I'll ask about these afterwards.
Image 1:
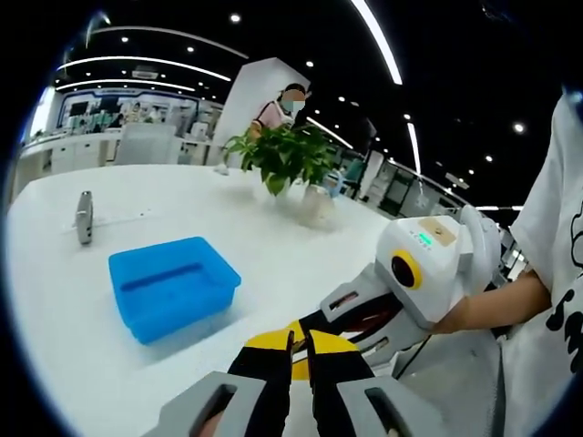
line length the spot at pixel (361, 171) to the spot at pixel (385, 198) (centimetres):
339.2
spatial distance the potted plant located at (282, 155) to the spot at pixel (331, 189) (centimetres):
25.8
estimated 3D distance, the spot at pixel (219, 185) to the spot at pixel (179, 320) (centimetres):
67.5
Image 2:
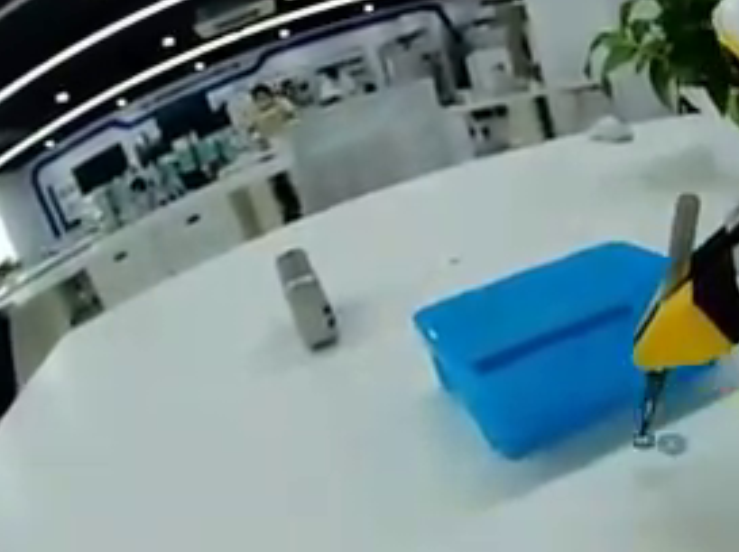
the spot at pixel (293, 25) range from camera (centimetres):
529.8
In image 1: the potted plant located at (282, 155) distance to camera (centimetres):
53.9
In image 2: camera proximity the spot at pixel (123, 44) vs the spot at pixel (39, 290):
spot at pixel (39, 290)
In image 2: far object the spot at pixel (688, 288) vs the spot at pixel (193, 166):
spot at pixel (193, 166)
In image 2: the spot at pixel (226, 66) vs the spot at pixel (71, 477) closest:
spot at pixel (71, 477)
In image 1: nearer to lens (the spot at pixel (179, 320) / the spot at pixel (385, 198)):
spot at pixel (179, 320)
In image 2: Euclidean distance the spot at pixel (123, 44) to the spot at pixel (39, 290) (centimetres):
304.5
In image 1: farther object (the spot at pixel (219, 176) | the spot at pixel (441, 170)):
spot at pixel (441, 170)
